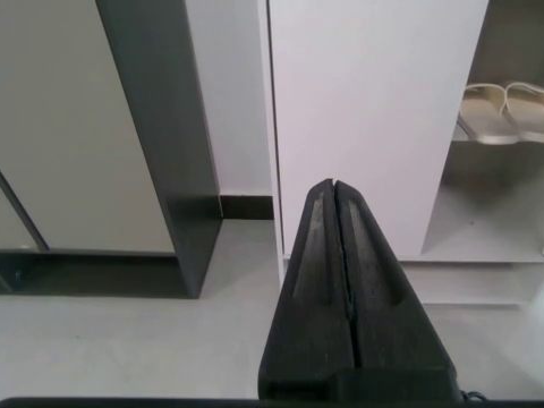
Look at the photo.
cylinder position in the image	Not in view
measured distance the bottom shelf at pixel x=486, y=227 to point x=167, y=370	61.5 cm
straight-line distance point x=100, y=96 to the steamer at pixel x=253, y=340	Not in frame
